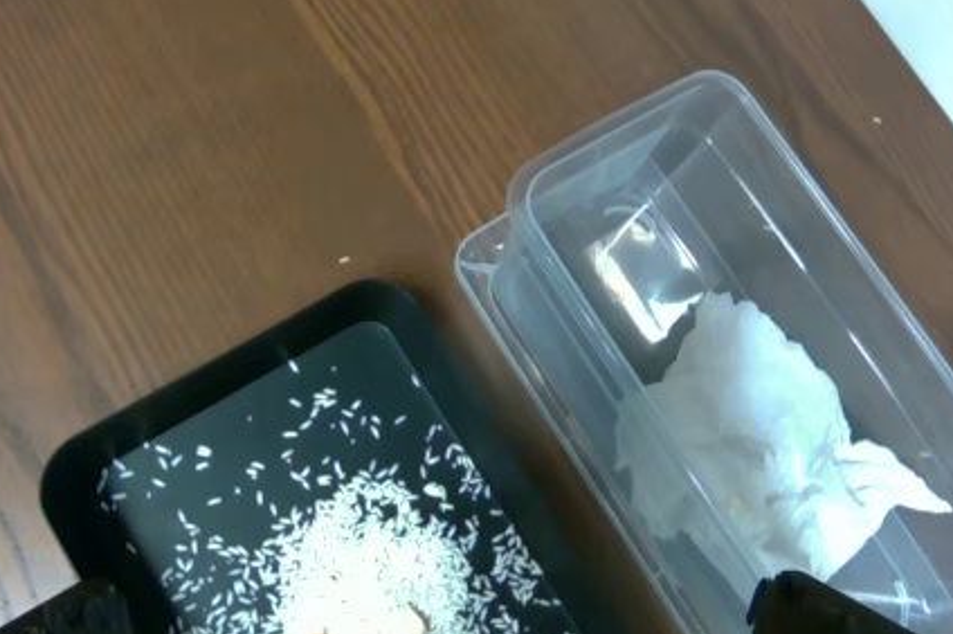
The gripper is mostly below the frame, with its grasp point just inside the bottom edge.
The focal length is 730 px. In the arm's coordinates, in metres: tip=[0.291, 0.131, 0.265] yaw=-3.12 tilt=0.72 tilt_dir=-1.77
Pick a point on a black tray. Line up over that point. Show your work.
Black tray: at (223, 408)
Going straight down, the gripper lands at: (324, 554)
Offset right in the picture ≈ -0.053 m
Offset up in the picture ≈ 0.071 m
Picture right, in the arm's axes = (cos(yaw), sin(yaw)) = (cos(-3.12), sin(-3.12)) = (-1.000, -0.022)
Picture up, in the arm's axes = (-sin(yaw), cos(yaw)) = (0.022, -1.000)
Move = offset right × picture right + offset up × picture up = -0.053 × (-1.000, -0.022) + 0.071 × (0.022, -1.000) = (0.055, -0.070) m
New position = tip + move = (0.291, 0.131) + (0.055, -0.070) = (0.346, 0.061) m
Distance to move = √(0.055² + (-0.070)²) = 0.089 m
Lined up before the move (within 0.02 m)? 0.089 ≥ 0.02, so no
